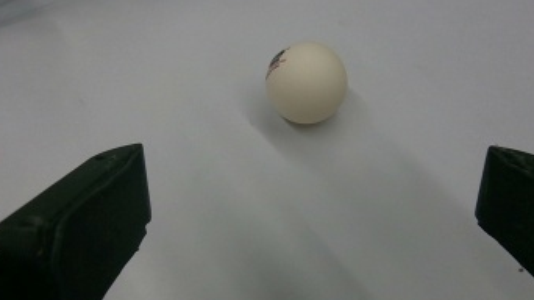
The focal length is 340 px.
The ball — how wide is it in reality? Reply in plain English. Around 3.8 cm across.
